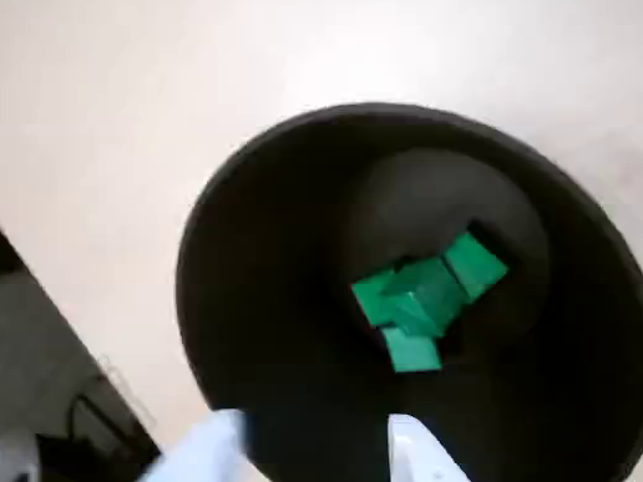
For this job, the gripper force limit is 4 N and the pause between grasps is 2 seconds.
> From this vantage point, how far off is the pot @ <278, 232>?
20.3cm
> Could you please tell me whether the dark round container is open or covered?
Open at the top.
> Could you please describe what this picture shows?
A dark round container sits on a pale surface with a few green block-like pieces inside it, while the blurry tips of a gripper show at the bottom edge.
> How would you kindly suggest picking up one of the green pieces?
Reach in from above and grip one piece gently by its sides, taking care not to bump the container's wall.
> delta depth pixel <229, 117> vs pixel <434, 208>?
3.6cm
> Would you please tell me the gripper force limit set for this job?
The gripper force limit is 4 N.
